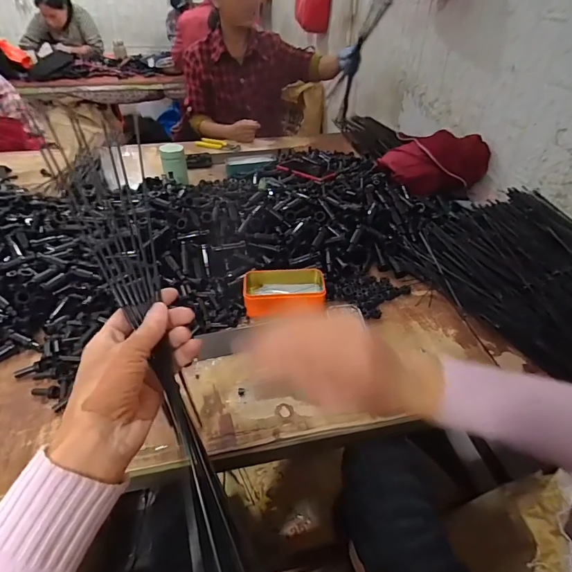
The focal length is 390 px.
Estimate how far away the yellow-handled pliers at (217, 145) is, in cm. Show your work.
Edge pixels: (195, 142), (240, 148)
Actual size across the line of sight ≈ 15.1 cm
Apparent size = √((240 − 195)² + (148 − 142)²) = 45 px
Depth = focal length × actual size / apparent size = 390 × 15.1 / 45 = 130.9 cm
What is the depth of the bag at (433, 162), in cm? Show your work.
Edge pixels: (377, 161), (490, 157)
Actual size across the line of sight ≈ 27.2 cm
Apparent size = √((490 − 377)² + (161 − 157)²) = 113 px
Depth = focal length × actual size / apparent size = 390 × 27.2 / 113 = 93.9 cm
